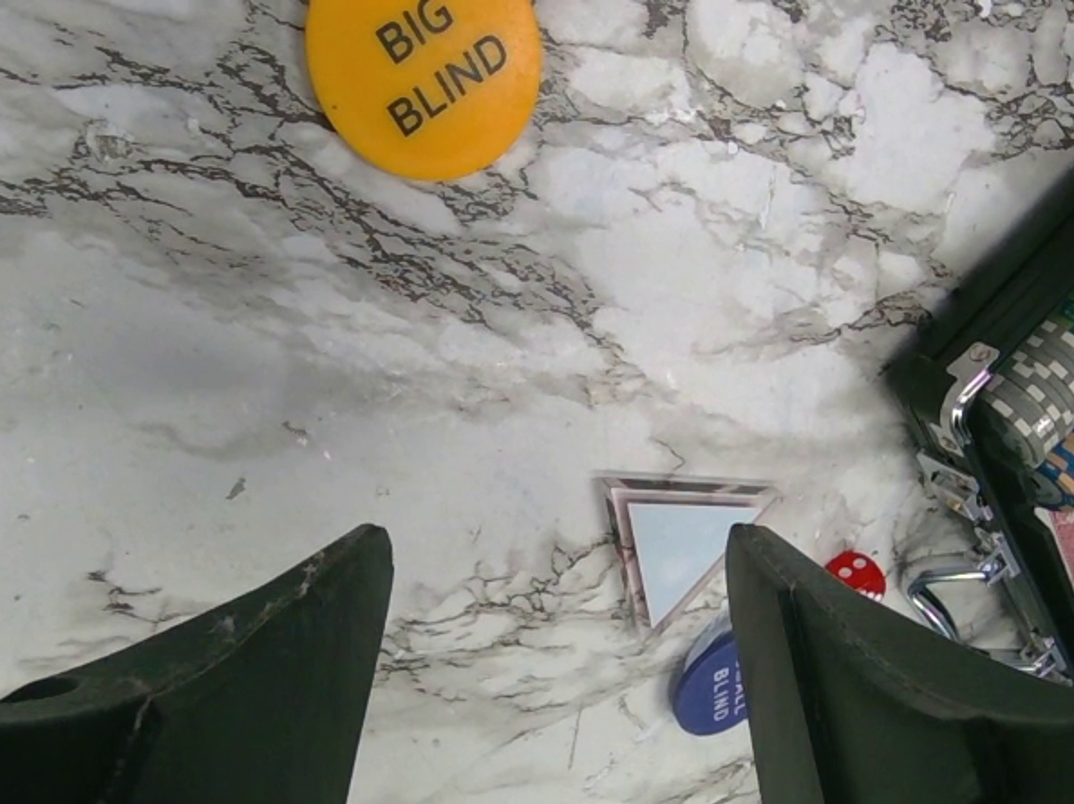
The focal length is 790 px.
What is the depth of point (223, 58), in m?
0.145
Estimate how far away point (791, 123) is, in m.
0.210
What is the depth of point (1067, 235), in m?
0.255
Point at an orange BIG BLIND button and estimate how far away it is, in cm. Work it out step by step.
Location: (425, 64)
Edge pixels: (317, 90), (536, 90)
Apparent size = 536 - 317 = 219 px
Actual size ≈ 4.5 cm
Distance = focal length × actual size / apparent size = 790 × 4.5 / 219 = 16.2 cm
